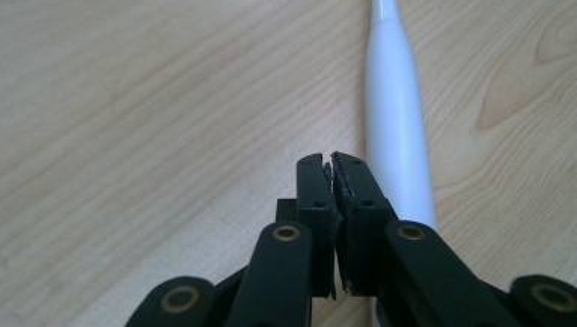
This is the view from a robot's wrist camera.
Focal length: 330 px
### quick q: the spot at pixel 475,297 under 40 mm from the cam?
no

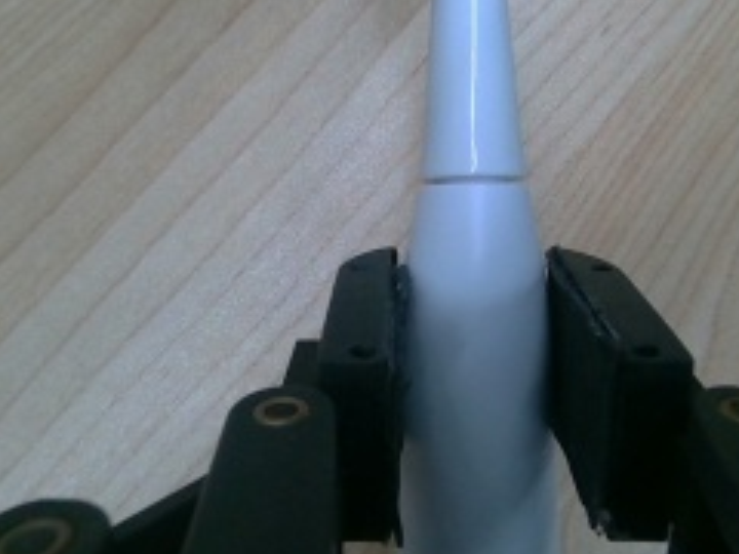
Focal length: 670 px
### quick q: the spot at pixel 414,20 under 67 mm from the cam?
no

